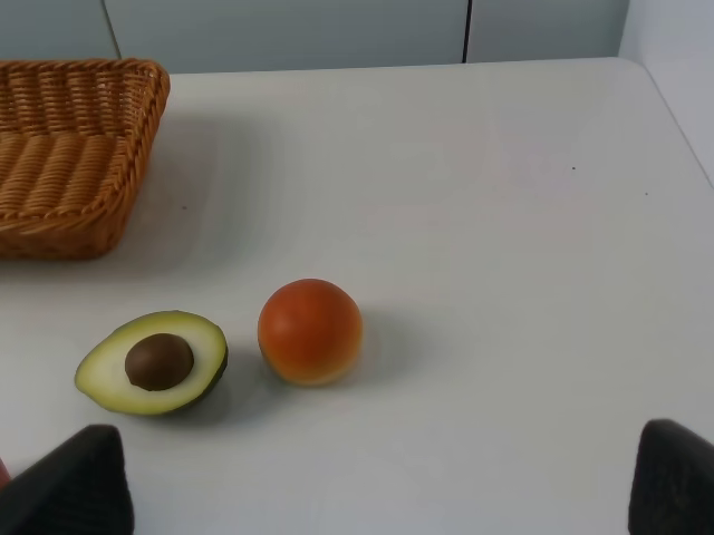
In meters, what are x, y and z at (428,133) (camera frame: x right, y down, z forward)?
(0.065, -0.122, 0.589)

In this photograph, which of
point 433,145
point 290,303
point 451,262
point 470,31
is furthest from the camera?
point 470,31

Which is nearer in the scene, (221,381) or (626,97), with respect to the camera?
(221,381)

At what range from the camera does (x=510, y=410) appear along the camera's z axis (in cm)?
41.1

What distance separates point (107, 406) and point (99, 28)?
551 millimetres

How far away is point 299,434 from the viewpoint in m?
0.404

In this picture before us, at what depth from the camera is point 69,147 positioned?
56.3cm

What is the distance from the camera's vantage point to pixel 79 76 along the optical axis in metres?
0.553

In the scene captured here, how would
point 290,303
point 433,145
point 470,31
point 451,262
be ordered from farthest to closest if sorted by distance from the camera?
point 470,31 → point 433,145 → point 451,262 → point 290,303

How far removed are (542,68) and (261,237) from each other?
1.091 ft

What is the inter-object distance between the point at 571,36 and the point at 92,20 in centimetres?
54.8

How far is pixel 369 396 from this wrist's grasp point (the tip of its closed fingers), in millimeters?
303

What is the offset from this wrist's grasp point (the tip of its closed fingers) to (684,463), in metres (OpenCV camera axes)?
(0.045, -0.002, -0.018)

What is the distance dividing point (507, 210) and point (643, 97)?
20.2 centimetres

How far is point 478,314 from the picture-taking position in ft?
1.505

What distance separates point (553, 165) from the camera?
557mm

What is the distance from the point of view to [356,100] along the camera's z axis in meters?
0.622

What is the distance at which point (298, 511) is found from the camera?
0.373m

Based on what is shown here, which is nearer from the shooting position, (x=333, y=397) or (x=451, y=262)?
(x=333, y=397)

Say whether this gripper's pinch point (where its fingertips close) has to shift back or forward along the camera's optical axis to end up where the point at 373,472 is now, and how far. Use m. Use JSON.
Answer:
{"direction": "forward", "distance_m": 0.267}

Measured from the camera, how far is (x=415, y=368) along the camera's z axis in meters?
0.431

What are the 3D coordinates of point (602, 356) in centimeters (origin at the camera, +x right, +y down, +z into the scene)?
(16.0, 5.4, 43.5)

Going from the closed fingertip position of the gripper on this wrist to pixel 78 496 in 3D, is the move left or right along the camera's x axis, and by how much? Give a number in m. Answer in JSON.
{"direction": "left", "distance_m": 0.045}

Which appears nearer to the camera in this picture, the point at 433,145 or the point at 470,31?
the point at 433,145

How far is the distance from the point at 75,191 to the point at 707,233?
478 mm

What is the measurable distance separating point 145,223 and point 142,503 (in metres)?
0.225

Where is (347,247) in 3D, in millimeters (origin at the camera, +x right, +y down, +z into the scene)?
(-5, -18, 502)
